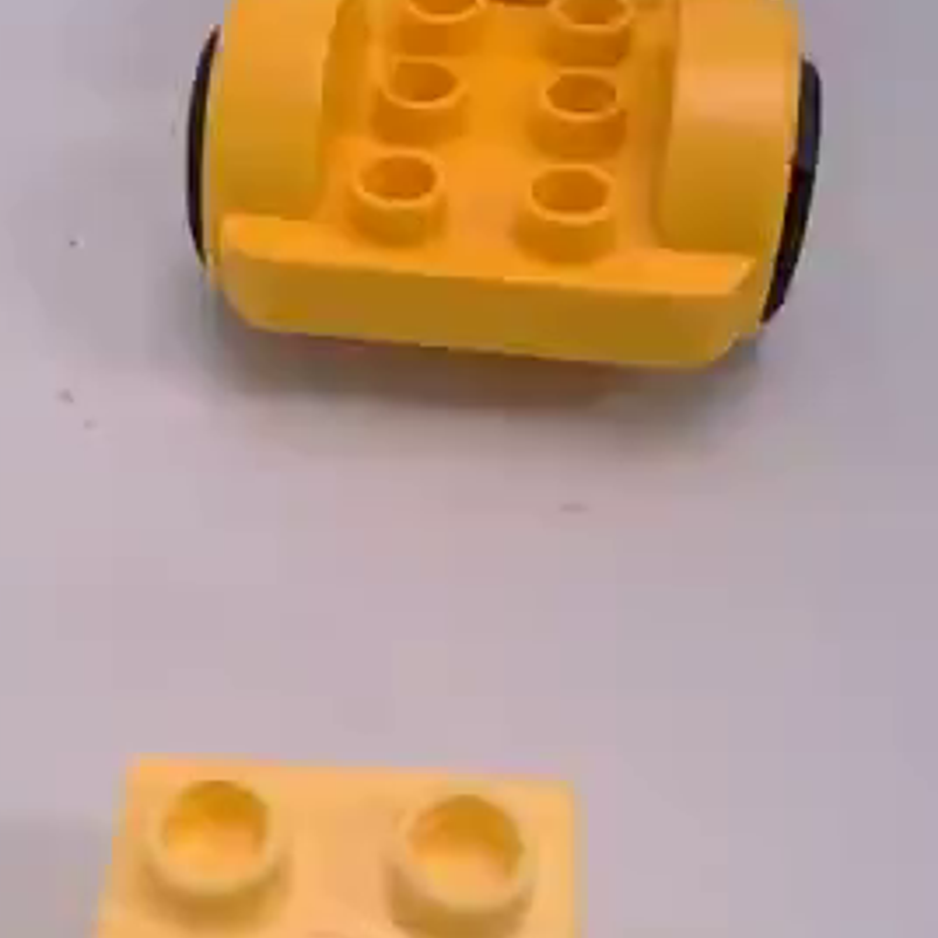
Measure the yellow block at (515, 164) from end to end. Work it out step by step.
Actual span ≈ 5.5 cm
Endpoints: (208, 144), (788, 183)
Apparent span = √((788 - 208)² + (183 - 144)²) = 581 px
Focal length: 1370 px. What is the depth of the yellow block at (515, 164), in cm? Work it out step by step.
Depth = focal length · actual span / apparent span = 1370 · 5.5 / 581 = 13.0 cm
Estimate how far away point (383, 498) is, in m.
0.138
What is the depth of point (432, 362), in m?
0.150
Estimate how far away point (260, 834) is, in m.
0.094
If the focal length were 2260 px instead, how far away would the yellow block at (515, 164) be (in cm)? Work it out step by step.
Depth = focal length · actual span / apparent span = 2260 · 5.5 / 581 = 21.4 cm
